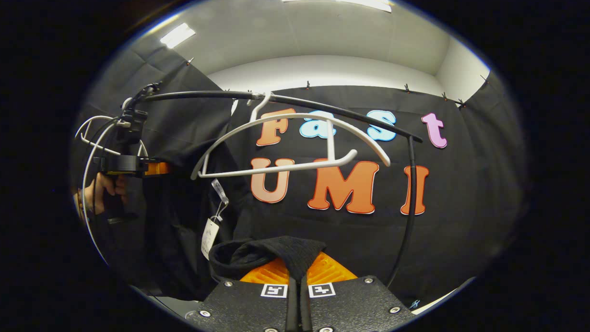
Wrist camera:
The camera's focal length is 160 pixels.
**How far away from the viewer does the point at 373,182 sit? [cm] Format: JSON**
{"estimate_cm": 77.5}

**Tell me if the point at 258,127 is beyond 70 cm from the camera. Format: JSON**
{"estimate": true}

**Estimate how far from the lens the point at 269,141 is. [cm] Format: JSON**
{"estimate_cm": 115.4}

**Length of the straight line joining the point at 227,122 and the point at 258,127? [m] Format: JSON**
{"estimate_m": 0.385}

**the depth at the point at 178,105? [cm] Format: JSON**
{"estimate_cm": 83.2}

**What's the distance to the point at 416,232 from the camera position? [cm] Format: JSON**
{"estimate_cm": 58.7}

